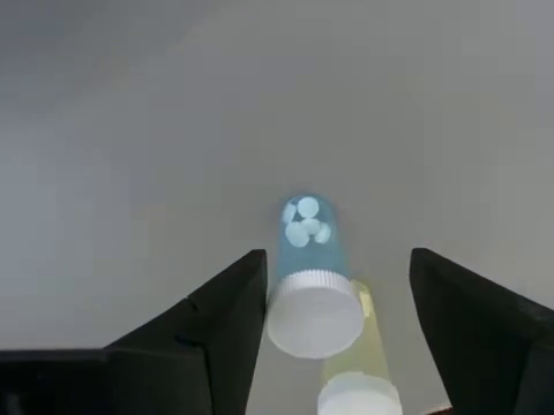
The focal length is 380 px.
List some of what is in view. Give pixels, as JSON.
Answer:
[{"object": "blue bottle", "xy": [305, 249]}]

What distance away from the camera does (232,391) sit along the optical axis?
0.07 m

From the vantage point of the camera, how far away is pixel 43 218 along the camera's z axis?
0.17 meters

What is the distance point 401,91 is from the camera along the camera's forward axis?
0.429 feet

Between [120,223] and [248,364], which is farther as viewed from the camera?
[120,223]

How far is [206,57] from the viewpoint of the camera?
13.3 cm

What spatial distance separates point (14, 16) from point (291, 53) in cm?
9.3

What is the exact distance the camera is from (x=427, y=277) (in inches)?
3.51

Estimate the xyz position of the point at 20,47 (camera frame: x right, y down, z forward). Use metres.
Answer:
(-0.088, -0.055, 0.138)

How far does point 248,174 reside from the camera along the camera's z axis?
0.492 ft

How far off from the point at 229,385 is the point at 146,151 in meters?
0.10

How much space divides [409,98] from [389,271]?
0.248ft

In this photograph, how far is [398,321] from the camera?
17.8 cm

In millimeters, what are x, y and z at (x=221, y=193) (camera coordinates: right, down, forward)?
(-22, -6, 154)

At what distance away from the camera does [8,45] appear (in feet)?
0.45

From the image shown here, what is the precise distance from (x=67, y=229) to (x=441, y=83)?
16.3cm

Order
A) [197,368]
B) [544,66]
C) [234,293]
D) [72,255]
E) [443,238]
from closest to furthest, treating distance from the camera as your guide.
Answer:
[197,368]
[234,293]
[544,66]
[443,238]
[72,255]

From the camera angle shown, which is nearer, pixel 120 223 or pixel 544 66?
pixel 544 66
